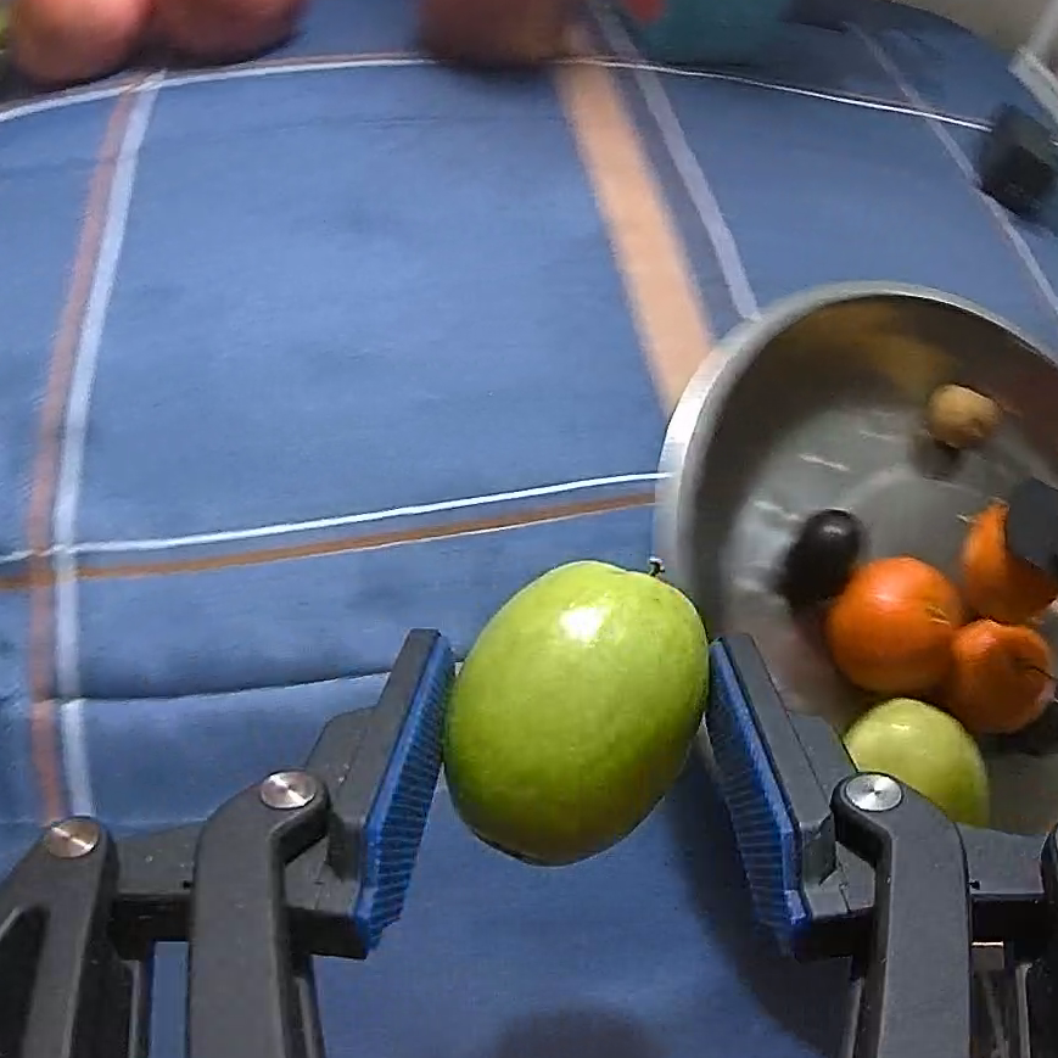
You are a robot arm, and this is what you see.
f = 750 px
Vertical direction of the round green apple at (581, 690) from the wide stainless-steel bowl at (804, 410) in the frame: down
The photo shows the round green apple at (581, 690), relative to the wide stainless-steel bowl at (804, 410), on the left.
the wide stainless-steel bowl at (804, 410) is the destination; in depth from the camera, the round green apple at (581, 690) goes farther
